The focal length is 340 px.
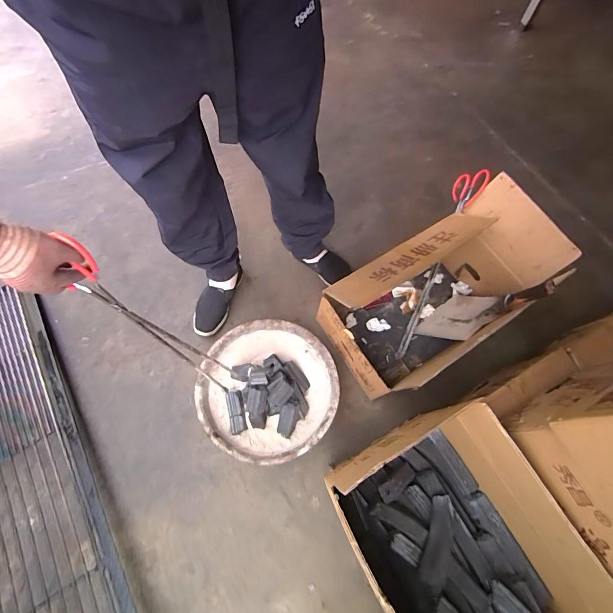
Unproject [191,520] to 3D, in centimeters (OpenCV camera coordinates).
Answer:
(-28.3, 52.9, 84.7)

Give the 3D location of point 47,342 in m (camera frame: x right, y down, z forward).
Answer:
(-0.731, 0.101, 0.968)

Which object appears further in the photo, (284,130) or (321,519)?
(321,519)

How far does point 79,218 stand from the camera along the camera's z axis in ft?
3.742

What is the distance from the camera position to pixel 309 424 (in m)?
0.897

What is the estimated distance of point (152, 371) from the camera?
3.302ft

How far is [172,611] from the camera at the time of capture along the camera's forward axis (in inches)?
30.53

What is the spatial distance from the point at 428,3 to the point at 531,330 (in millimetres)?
1759

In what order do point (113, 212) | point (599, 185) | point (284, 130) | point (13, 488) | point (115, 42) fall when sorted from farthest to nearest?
point (599, 185), point (113, 212), point (13, 488), point (284, 130), point (115, 42)

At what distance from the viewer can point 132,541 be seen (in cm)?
82.2

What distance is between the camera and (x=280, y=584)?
2.637 feet

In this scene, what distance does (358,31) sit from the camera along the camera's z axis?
157.9cm

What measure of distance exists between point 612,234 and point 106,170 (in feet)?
6.086

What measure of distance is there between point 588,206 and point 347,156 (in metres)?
0.902

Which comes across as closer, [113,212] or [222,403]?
[222,403]

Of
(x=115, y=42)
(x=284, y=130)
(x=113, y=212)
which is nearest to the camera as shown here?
(x=115, y=42)

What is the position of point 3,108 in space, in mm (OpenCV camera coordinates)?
(-1175, -769, 1327)

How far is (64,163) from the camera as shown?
1271mm

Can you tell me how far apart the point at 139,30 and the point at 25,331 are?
3.023 feet

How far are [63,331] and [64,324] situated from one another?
0.79 inches

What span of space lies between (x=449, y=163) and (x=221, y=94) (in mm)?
1021

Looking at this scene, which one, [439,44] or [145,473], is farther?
[439,44]

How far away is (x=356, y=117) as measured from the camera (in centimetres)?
142.3
